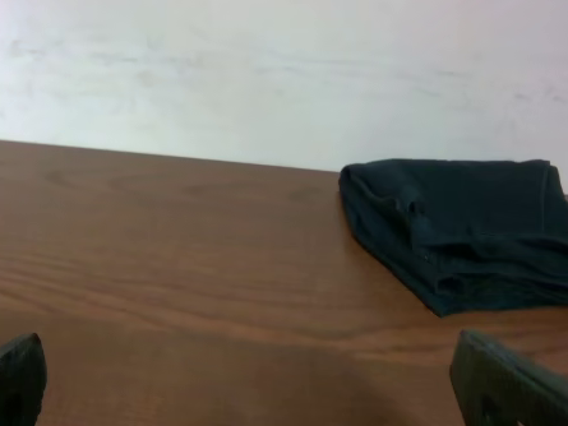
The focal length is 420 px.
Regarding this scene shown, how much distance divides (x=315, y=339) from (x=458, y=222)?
21.8cm

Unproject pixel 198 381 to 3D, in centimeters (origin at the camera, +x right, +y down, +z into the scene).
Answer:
(-6.0, 11.9, 28.4)

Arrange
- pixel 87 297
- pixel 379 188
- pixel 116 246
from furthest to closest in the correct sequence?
pixel 379 188, pixel 116 246, pixel 87 297

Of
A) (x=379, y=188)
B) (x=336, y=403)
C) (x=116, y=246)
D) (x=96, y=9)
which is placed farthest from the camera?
(x=96, y=9)

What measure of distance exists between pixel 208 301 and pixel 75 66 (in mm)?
424

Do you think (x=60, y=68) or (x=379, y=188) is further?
(x=60, y=68)

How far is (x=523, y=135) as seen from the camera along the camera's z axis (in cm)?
58.1

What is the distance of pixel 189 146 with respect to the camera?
61.5 centimetres

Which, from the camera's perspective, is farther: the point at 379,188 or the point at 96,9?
the point at 96,9

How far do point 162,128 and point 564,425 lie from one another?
23.74 inches

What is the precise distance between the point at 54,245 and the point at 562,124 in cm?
63.7

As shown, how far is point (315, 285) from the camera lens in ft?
1.284

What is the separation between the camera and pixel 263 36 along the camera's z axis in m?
0.536

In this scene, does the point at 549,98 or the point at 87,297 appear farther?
the point at 549,98

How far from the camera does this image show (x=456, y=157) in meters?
0.600

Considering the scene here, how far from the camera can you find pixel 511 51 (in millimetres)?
533

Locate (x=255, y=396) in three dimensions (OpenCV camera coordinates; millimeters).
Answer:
(-20, 125, 281)

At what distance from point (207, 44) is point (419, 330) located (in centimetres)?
43.2

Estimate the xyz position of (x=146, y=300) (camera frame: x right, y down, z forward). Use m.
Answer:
(-0.120, 0.076, 0.349)

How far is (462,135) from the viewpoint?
58.6 centimetres

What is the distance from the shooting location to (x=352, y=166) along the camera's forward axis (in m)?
0.548

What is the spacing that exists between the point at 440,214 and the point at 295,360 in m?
0.240

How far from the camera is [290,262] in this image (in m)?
0.420
